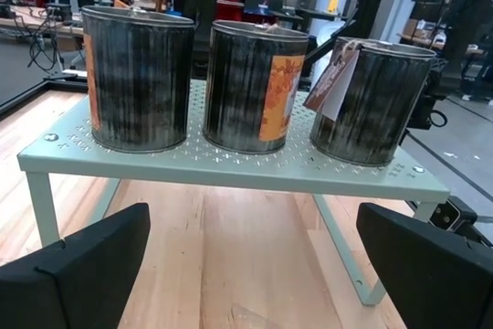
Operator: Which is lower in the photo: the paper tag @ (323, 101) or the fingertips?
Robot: the fingertips
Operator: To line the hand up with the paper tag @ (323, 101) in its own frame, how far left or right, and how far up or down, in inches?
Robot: right 2.6; up 0.9
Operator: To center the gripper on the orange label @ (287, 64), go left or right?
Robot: right
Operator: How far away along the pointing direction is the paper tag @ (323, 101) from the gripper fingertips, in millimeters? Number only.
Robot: 150
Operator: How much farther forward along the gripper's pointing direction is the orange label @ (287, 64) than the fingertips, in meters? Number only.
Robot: 0.127
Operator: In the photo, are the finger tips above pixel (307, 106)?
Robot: no
